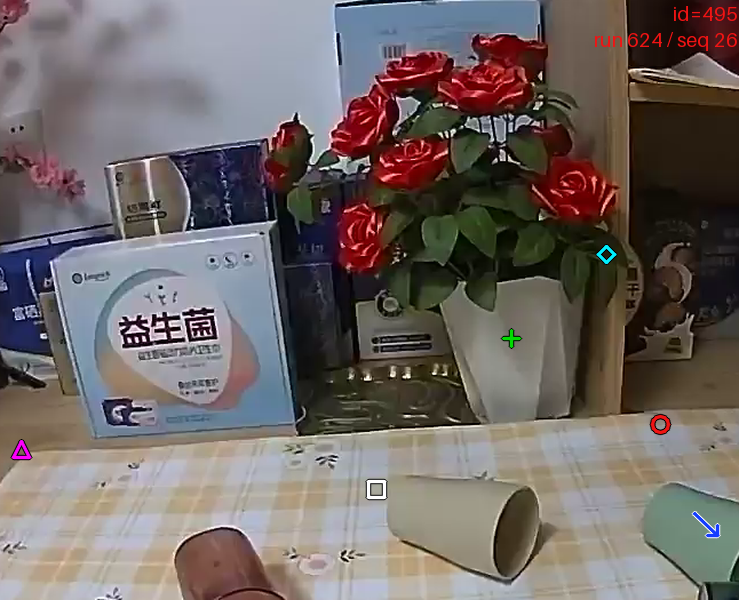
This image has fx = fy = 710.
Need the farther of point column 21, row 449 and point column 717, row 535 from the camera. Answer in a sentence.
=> Depth comparison of point column 21, row 449 and point column 717, row 535: the farther is point column 21, row 449.
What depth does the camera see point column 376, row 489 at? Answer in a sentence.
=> Measured from the camera, point column 376, row 489 is 0.630 m away.
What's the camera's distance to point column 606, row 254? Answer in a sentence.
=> From where the picture was taken, point column 606, row 254 is about 0.638 m away.
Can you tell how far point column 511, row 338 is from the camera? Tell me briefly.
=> The depth at point column 511, row 338 is 0.713 m.
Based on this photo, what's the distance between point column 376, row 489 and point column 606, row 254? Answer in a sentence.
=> The estimated distance from point column 606, row 254 to point column 376, row 489 is 0.309 m.
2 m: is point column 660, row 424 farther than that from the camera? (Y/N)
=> N
